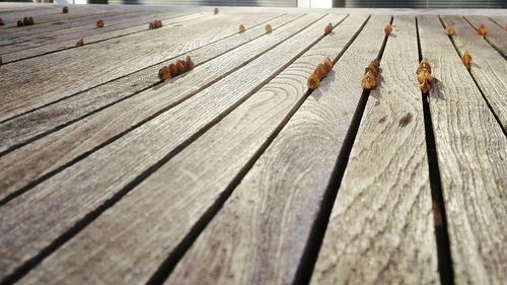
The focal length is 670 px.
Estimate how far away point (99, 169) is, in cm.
44.8
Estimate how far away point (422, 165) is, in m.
0.454
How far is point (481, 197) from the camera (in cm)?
42.5
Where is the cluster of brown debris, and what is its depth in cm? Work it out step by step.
Pixel: (175, 68)
Edges: (158, 76), (193, 62)
Span in pixels = sqrt((193 - 158)**2 + (76 - 62)**2) = 38 px
True span ~ 3.6 cm
Distance = focal length * true span / span in pixels = 670 * 3.6 / 38 = 63.5 cm
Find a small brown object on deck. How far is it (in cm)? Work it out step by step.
Pixel: (424, 76)
Edges: (423, 59), (425, 92)
Span in pixels = sqrt((425 - 423)**2 + (92 - 59)**2) = 33 px
True span ~ 3.0 cm
Distance = focal length * true span / span in pixels = 670 * 3.0 / 33 = 60.9 cm
